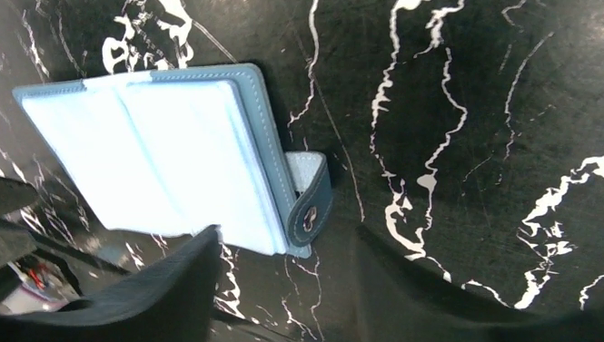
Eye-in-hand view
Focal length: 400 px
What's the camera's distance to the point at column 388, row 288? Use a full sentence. Along the camera's viewing axis, the point at column 388, row 288 is 9.6 cm out.
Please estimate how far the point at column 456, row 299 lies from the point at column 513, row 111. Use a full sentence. The 3D distance between the point at column 456, row 299 and the point at column 513, row 111 comes to 7.2 cm.
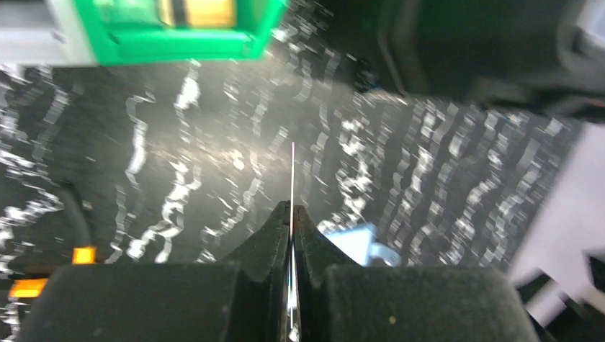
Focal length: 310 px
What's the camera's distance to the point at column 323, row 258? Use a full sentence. Along the camera's viewing axis, the point at column 323, row 258 is 8.3 cm out.
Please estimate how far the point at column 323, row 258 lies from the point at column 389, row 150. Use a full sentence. The 3D distance between the point at column 323, row 258 and the point at column 389, row 150 comes to 33.7 cm.
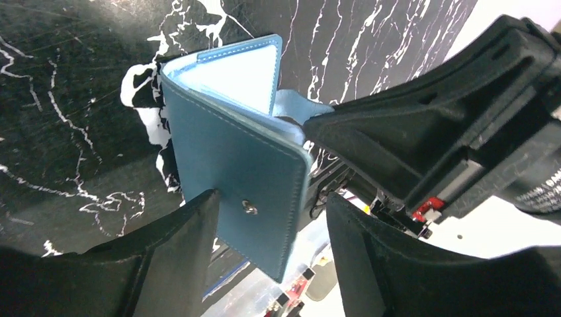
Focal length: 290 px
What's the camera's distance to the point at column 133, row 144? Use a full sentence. Along the camera's viewing axis, the point at column 133, row 144 is 14.3 cm out.
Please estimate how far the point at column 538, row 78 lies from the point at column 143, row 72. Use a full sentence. The 3D distance between the point at column 538, row 78 and the point at column 143, row 72 comes to 16.2 cm.
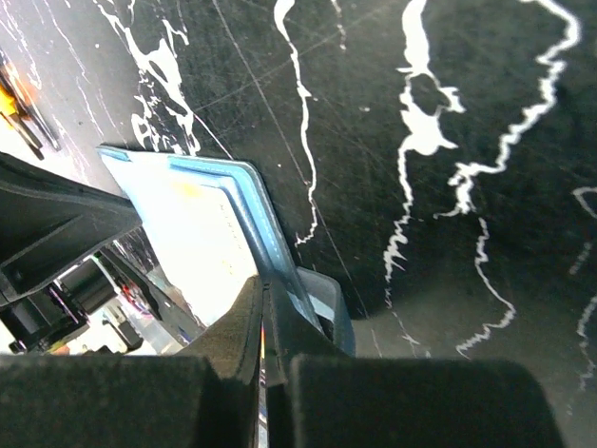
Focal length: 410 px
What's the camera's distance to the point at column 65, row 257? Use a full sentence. Along the camera's viewing axis, the point at column 65, row 257 is 22.6 cm out.
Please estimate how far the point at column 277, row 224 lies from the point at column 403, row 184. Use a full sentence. The 3D distance between the point at column 277, row 224 and the point at column 403, row 184 comes to 5.7 cm.
